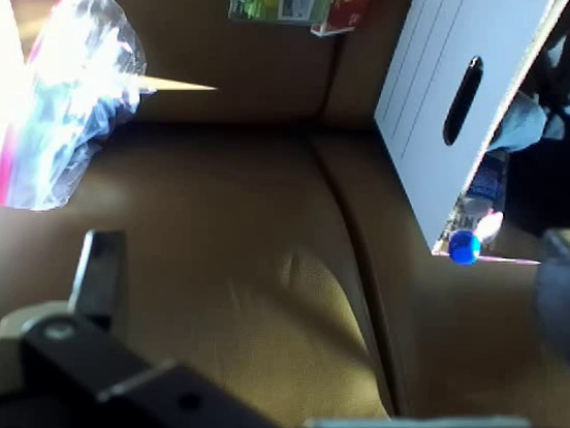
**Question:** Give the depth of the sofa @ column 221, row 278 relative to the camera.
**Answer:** Roughly 32.3 inches.

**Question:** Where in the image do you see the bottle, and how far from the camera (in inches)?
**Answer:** column 478, row 207, 35.8 inches

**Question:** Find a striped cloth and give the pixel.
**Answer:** I can't find the striped cloth in this picture.

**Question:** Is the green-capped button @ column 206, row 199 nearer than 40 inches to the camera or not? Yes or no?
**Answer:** I'd need a view that shows the green-capped button, and this one doesn't.

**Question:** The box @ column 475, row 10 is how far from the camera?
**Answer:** It's 32.9 inches away.

